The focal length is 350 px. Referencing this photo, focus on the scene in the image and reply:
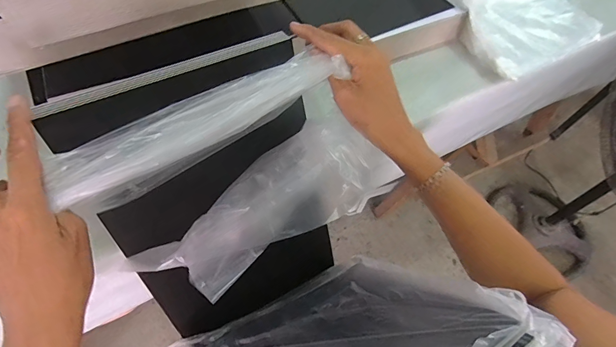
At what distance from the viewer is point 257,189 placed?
390mm

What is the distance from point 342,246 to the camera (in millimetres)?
1272

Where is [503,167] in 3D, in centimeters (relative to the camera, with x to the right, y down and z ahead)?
(79.4, -2.5, 142.5)

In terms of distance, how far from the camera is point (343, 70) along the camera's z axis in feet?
1.08

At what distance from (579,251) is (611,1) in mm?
800

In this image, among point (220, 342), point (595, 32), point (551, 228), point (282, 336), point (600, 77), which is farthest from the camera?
point (551, 228)

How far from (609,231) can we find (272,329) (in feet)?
4.66

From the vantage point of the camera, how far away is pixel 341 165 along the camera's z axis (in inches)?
14.54

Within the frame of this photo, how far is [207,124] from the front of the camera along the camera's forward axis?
0.30 metres

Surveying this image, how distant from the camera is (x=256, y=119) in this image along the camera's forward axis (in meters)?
0.32

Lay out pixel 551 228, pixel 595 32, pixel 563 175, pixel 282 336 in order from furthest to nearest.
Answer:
1. pixel 563 175
2. pixel 551 228
3. pixel 595 32
4. pixel 282 336

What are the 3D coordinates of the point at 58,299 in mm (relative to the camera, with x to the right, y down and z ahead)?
(-172, 87, 242)

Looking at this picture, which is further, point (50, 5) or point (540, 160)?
point (540, 160)

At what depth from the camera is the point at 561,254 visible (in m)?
1.21

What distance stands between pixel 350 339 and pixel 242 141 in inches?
9.93

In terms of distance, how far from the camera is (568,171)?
1.39 m

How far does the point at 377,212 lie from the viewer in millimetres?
1312

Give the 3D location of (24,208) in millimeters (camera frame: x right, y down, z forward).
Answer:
(-195, 24, 242)

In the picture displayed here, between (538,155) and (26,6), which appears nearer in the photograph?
(26,6)

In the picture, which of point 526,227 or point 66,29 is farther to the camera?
point 526,227

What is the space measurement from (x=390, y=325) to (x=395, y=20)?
60.2 cm

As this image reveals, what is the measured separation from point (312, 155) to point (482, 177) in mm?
1256

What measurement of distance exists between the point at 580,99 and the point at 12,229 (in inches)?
66.32
